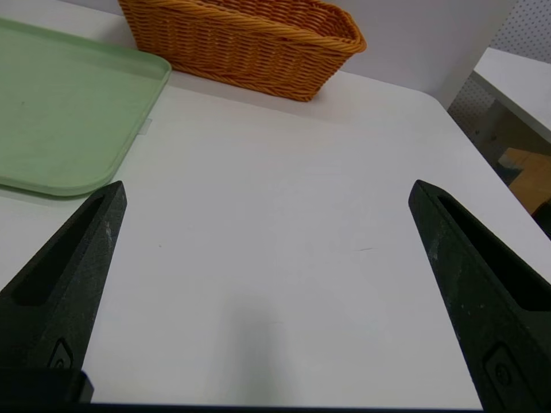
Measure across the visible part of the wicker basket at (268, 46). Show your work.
True span ≈ 25.1 cm
Edges: (143, 50), (362, 50)
Span in pixels = 362 − 143 = 219 px
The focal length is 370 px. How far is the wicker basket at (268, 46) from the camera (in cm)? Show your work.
Depth = focal length × true span / span in pixels = 370 × 25.1 / 219 = 42.4 cm
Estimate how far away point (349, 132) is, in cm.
43.1
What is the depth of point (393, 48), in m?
0.568
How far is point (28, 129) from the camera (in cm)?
30.3
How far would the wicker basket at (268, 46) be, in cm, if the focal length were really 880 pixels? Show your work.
Depth = focal length × true span / span in pixels = 880 × 25.1 / 219 = 100.9 cm
